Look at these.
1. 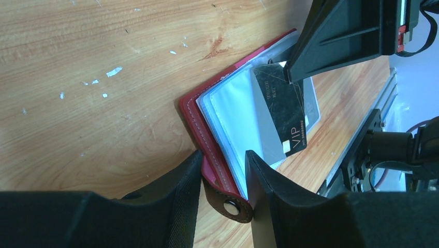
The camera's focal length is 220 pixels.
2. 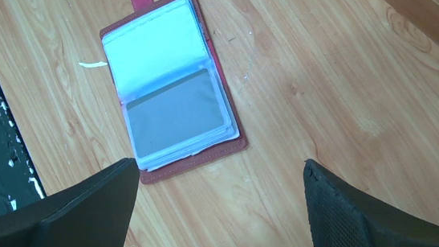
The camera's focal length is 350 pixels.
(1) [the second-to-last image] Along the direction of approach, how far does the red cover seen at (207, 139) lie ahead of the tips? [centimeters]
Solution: 0.7 cm forward.
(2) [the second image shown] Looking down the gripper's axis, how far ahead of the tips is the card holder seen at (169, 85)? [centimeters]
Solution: About 14.1 cm along the axis.
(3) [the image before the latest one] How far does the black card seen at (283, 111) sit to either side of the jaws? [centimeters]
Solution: 5.1 cm to the right, more or less.
